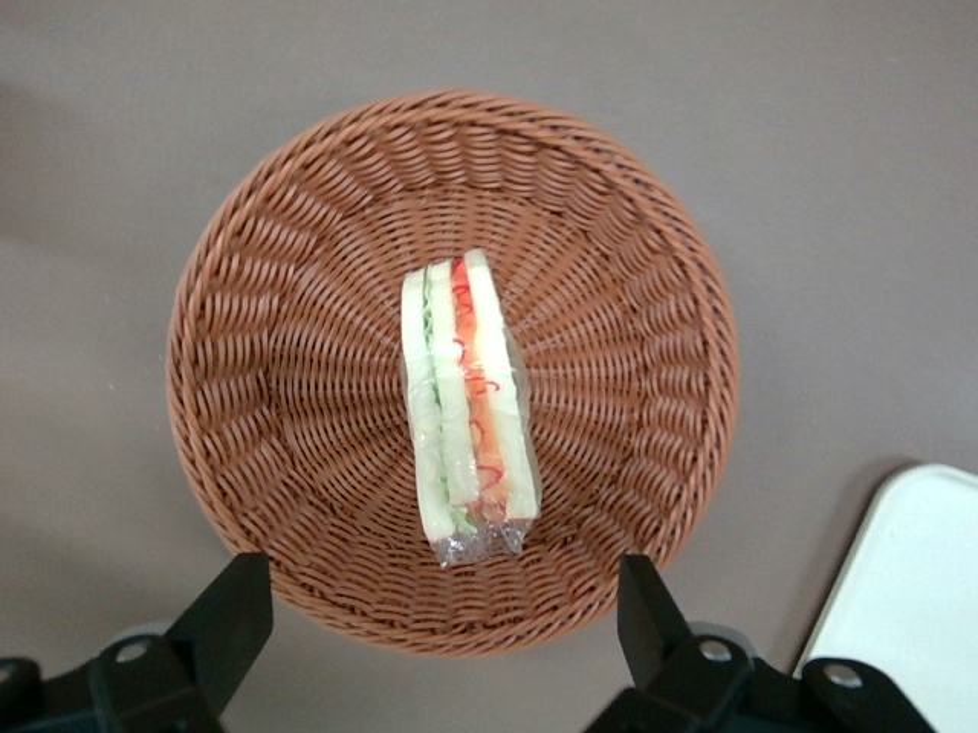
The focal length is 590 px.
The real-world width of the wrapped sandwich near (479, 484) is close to 5.3 centimeters.
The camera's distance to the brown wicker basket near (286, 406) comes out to 34.8 centimeters.
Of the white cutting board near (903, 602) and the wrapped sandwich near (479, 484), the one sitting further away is the white cutting board.
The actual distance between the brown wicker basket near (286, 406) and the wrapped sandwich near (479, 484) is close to 15.8 centimeters.
